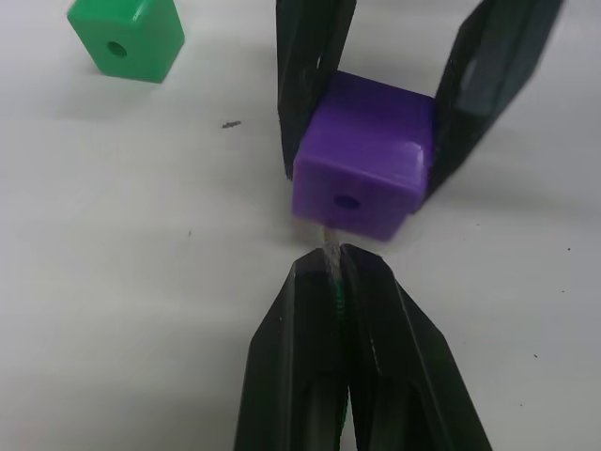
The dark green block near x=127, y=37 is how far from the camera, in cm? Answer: Approx. 13.3 cm
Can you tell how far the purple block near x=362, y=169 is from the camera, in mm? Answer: Approx. 76 mm
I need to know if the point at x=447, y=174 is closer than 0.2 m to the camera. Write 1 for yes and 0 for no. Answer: 1
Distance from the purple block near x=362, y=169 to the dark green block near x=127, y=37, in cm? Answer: Approx. 11.1 cm
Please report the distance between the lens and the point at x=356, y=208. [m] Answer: Approx. 0.085 m
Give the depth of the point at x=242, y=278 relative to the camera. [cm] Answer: Approx. 11.1 cm
